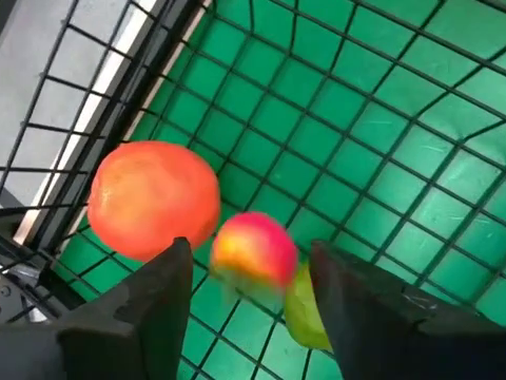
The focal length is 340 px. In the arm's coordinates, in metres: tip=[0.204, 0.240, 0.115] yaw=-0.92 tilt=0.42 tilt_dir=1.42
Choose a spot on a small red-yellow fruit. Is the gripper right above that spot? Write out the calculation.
Small red-yellow fruit: at (252, 251)
Spot straight below the gripper: (255, 250)
Error right in the image ~ -0.001 m
Error up in the image ~ -0.001 m
Image right, in the arm's axes = (cos(yaw), sin(yaw)) = (cos(-0.92), sin(-0.92)) = (0.606, -0.796)
Image up, in the arm's axes = (-sin(yaw), cos(yaw)) = (0.796, 0.606)
Move = error right * image right + error up * image up = -0.001 * (0.606, -0.796) + (-0.001) * (0.796, 0.606) = (-0.001, 0.000) m
New position = tip + move = (0.204, 0.240) + (-0.001, 0.000) = (0.203, 0.240) m
Length of the move = sqrt((-0.001)**2 + 0.000**2) = 0.001 m
Lined up (within 0.02 m)? 0.001 < 0.02, so yes
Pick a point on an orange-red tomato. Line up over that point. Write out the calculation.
Orange-red tomato: at (156, 198)
Spot straight below the gripper: (255, 250)
Error right in the image ~ -0.059 m
Error up in the image ~ 0.013 m
Image right, in the arm's axes = (cos(yaw), sin(yaw)) = (cos(-0.92), sin(-0.92)) = (0.606, -0.796)
Image up, in the arm's axes = (-sin(yaw), cos(yaw)) = (0.796, 0.606)
Move = error right * image right + error up * image up = -0.059 * (0.606, -0.796) + 0.013 * (0.796, 0.606) = (-0.025, 0.055) m
New position = tip + move = (0.204, 0.240) + (-0.025, 0.055) = (0.179, 0.295) m
Length of the move = sqrt((-0.025)**2 + 0.055**2) = 0.060 m
Lined up already (within 0.02 m)? 0.060 >= 0.02, so no
